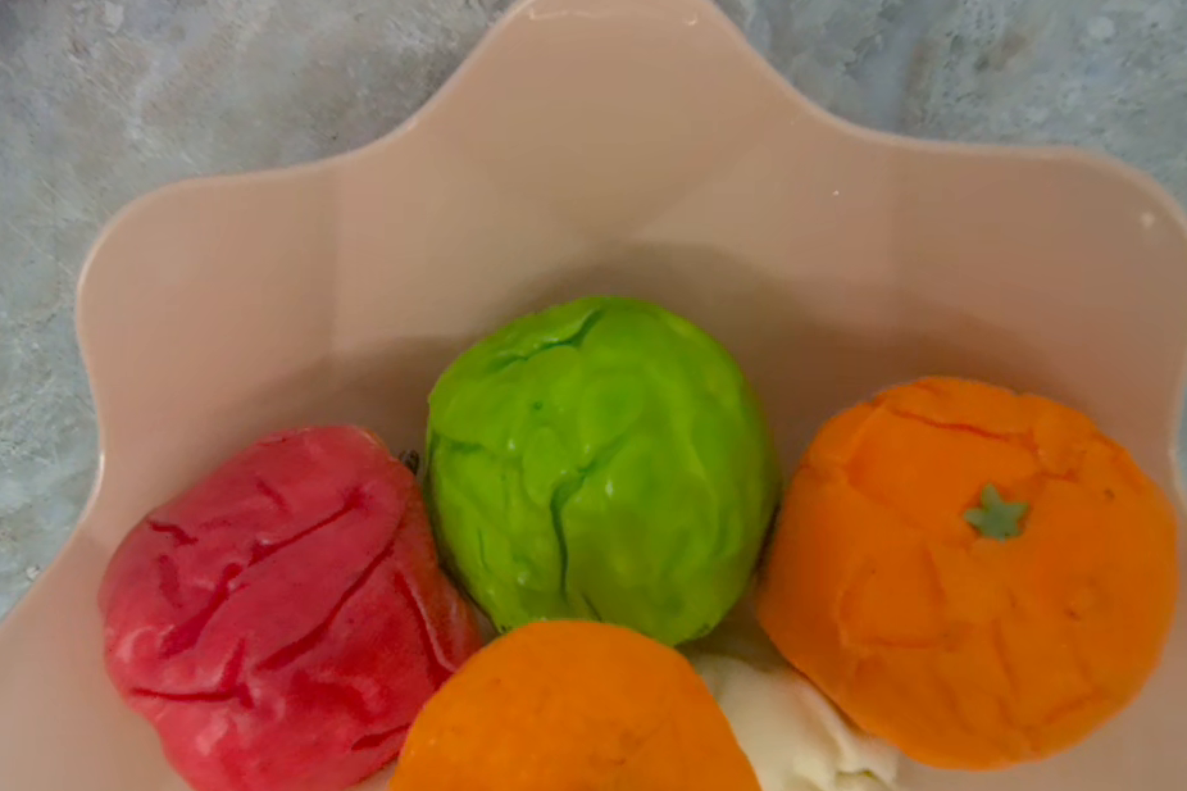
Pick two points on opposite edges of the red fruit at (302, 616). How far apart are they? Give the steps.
True size ≈ 5.9 cm
Edge pixels: (151, 723), (427, 528)
Size in pixels = √((427 − 151)² + (723 − 528)²) = 338 px
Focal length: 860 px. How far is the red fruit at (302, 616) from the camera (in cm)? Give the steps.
Depth = focal length × true size / size in pixels = 860 × 5.9 / 338 = 15.0 cm
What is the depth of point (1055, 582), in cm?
13.2
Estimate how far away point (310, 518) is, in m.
0.157
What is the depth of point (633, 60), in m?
0.152
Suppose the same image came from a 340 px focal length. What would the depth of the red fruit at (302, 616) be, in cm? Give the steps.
Depth = focal length × true size / size in pixels = 340 × 5.9 / 338 = 5.9 cm
